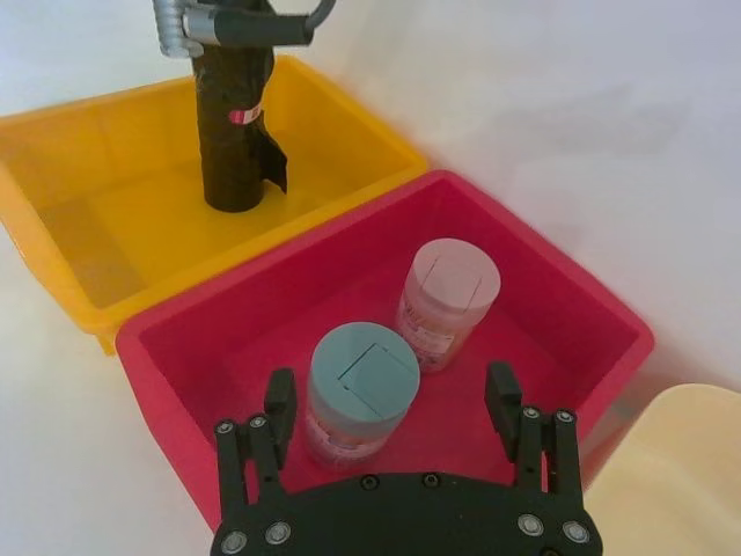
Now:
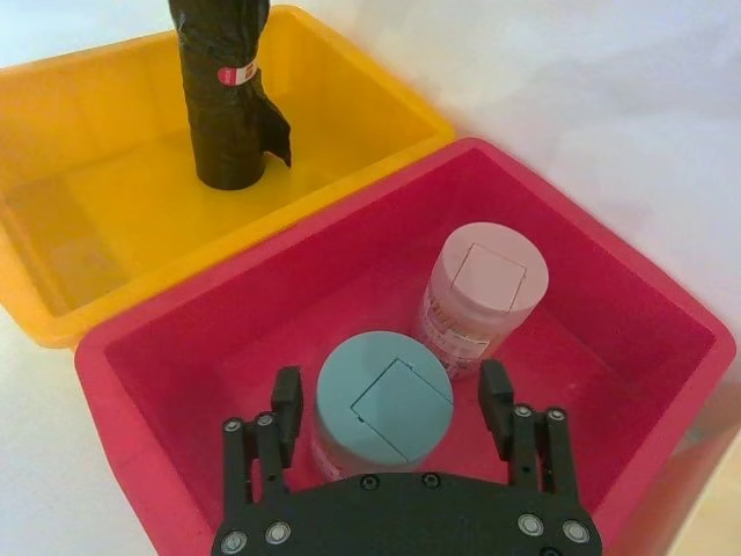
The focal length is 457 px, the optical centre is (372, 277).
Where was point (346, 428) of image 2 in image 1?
[334, 394]
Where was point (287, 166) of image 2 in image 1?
[283, 192]
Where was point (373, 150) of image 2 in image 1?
[358, 178]
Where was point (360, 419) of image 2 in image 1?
[345, 388]
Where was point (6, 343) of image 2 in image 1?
[39, 340]
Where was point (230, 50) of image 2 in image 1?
[241, 96]
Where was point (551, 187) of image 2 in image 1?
[507, 211]
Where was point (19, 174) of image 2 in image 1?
[50, 196]
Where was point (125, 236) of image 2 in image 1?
[142, 250]
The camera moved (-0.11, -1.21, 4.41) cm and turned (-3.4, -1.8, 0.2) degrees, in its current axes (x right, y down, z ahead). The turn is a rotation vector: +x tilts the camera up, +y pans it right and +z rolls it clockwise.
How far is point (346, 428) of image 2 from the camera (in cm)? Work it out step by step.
Match in image 1: (334, 394)
Lens distortion: small
Without the rotation = (334, 394) rotated by (3.4, 1.8, -0.2) degrees = (349, 365)
Shift in y = 365 − 428 = -63 px
Pixels from centre = 365 − 277 = 88 px
Depth = (focal length × move down − pixels from centre × move ahead) ÷ shift = (457 × (-1.21) − 88 × 4.41) ÷ (-63) = (-552.97 − 388.08) ÷ (-63) = -941.05 ÷ (-63) = 14.9 cm
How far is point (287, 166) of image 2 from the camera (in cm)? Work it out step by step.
Match in image 1: (283, 192)
Lens distortion: small
Without the rotation = (283, 192) rotated by (3.4, 1.8, -0.2) degrees = (296, 164)
Shift in x = 296 − 287 = 9 px, too small to triangulate
Estimated depth ≈ 31.9 cm
